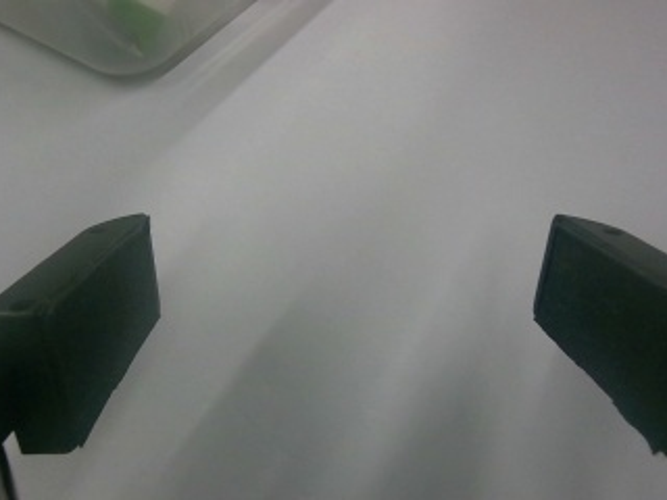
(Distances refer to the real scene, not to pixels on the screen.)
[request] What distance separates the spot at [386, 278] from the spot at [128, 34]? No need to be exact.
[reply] 0.13m.
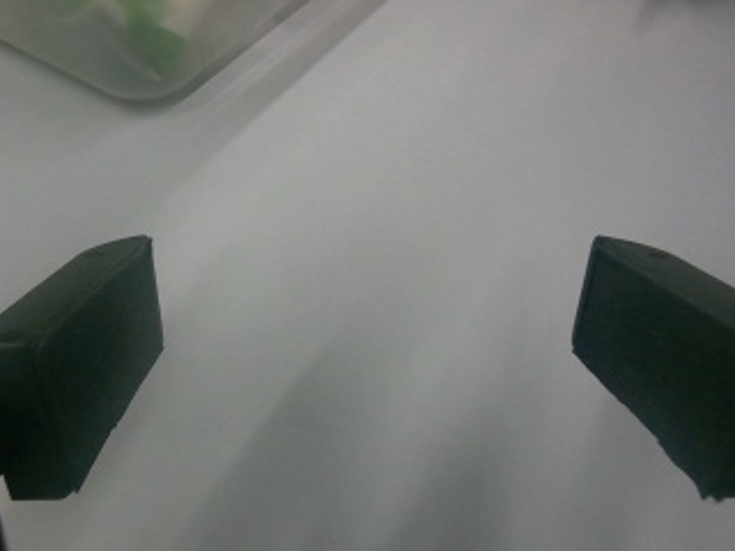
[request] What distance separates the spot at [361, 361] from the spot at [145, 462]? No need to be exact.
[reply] 0.06m.
